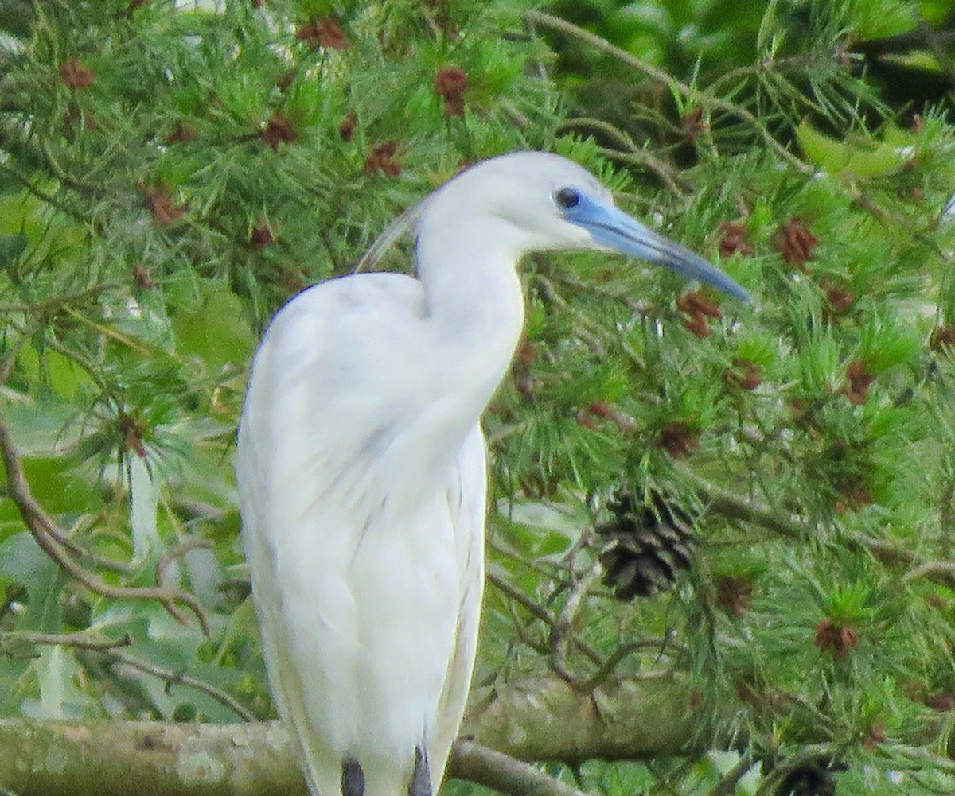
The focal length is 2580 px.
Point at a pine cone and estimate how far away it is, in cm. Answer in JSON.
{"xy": [645, 546], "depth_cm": 114.7}
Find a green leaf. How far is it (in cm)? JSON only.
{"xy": [850, 153], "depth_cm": 122.2}
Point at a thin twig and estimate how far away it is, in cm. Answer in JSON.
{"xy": [668, 80], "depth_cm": 118.8}
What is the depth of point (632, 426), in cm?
112.1
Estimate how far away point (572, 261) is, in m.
1.193
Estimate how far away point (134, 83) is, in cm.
115.8
